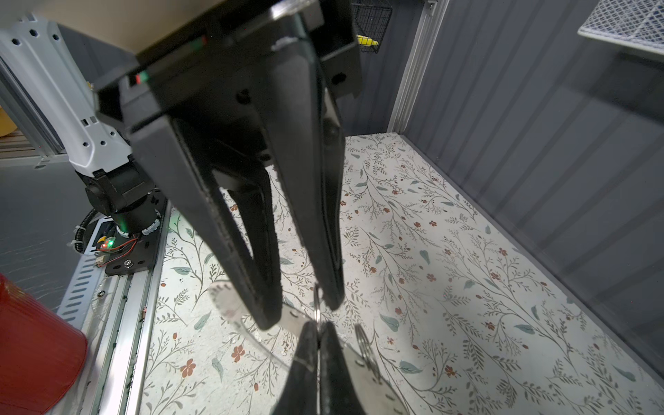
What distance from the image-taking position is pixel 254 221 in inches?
4.67

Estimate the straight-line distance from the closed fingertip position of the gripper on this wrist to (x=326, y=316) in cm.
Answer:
30.4

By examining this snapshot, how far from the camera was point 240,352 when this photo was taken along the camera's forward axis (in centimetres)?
32.8

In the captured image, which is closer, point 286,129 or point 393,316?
point 286,129

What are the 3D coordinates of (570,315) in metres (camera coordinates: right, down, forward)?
(0.442, 0.187, 0.411)

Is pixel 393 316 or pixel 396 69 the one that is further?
pixel 396 69

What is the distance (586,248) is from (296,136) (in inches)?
24.97

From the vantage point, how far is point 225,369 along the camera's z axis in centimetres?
31.3

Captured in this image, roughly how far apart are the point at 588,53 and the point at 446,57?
0.313 m

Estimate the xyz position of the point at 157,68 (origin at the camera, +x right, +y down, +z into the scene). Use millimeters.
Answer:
(-57, -44, 81)

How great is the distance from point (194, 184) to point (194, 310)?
0.358m

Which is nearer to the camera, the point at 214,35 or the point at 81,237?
the point at 214,35

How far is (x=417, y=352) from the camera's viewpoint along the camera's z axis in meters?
0.348

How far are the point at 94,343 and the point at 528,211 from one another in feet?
2.690

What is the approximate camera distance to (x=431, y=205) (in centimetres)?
58.4

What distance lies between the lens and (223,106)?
0.086 m

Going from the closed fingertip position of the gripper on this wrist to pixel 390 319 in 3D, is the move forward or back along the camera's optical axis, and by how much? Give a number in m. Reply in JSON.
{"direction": "forward", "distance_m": 0.284}

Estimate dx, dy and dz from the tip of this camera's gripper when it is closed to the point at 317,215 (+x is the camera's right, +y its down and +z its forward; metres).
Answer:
(0.000, -0.046, -0.017)

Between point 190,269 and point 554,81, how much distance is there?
0.753 meters

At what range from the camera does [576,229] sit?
1.468 ft

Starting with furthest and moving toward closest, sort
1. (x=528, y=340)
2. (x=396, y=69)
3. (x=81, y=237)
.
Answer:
1. (x=396, y=69)
2. (x=81, y=237)
3. (x=528, y=340)

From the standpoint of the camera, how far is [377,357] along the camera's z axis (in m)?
0.339

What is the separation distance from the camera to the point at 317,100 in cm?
7.1

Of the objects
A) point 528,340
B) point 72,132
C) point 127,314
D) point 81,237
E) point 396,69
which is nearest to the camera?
point 72,132

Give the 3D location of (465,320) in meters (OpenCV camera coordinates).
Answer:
(0.244, 0.186, 0.388)

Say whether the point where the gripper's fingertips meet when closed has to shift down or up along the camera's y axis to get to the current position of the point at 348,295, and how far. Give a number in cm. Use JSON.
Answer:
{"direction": "down", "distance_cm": 10.0}

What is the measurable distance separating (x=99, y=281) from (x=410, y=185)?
0.676 metres
